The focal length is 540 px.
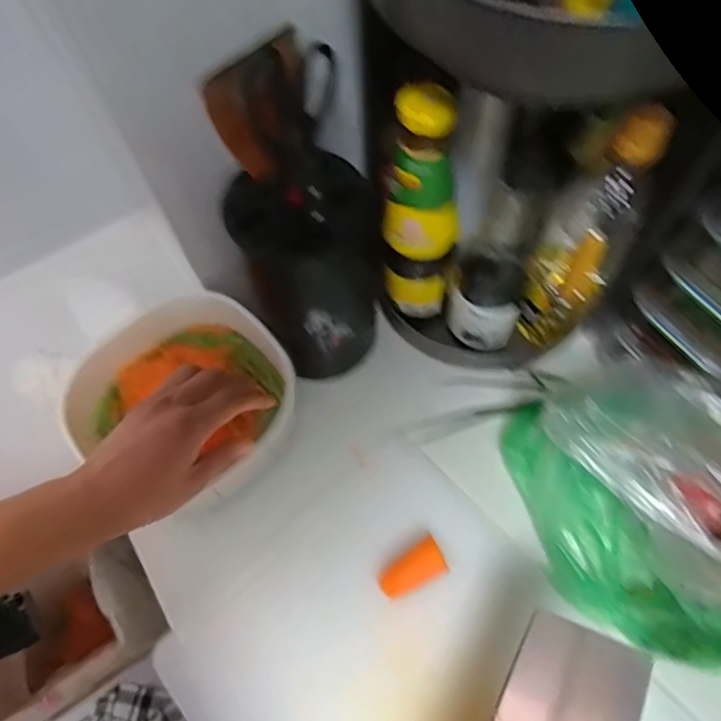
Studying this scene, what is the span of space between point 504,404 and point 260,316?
276mm

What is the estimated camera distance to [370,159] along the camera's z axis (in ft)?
1.742

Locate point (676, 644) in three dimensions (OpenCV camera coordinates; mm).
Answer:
(273, 246, 468)

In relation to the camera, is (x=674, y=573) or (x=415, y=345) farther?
(x=415, y=345)

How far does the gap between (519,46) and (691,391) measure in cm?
32.7

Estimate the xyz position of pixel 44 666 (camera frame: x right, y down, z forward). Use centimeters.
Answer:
(-42.2, 40.9, 72.4)

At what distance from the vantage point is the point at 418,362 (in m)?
0.608

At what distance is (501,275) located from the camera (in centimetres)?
49.7

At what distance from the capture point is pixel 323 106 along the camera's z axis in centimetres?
40.2

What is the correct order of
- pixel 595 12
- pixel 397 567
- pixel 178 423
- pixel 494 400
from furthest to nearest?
pixel 494 400, pixel 397 567, pixel 178 423, pixel 595 12

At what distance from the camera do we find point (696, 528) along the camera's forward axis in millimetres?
404

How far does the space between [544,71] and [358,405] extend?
0.379 metres

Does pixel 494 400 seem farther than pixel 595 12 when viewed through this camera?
Yes

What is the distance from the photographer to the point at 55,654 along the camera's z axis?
0.732m

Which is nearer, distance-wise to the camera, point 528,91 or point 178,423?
point 528,91

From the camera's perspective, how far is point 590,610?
46.8 centimetres

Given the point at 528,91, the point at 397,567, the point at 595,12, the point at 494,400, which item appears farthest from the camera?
the point at 494,400

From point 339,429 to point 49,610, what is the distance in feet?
1.654

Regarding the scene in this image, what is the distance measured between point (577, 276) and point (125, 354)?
0.444m

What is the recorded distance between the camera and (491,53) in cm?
31.2

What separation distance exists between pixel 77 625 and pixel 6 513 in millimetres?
525

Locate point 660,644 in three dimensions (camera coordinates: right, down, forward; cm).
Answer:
(26.2, 24.8, 47.2)

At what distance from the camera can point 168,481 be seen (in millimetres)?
381
